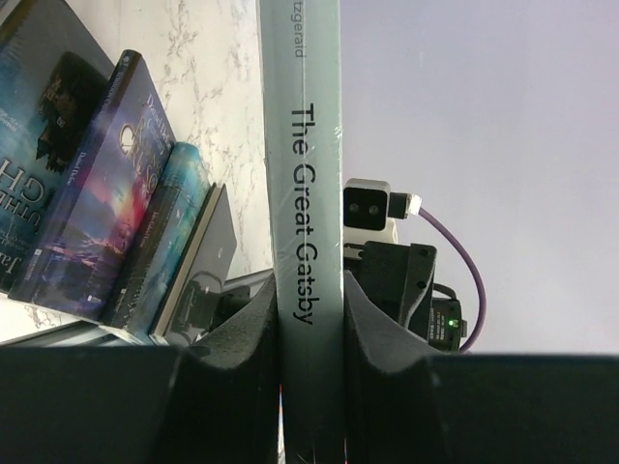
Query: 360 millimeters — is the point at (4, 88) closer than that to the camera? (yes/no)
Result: yes
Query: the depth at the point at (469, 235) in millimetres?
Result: 818 millimeters
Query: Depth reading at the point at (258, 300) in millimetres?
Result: 114 millimeters
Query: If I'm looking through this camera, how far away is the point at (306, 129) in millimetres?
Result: 89 millimeters
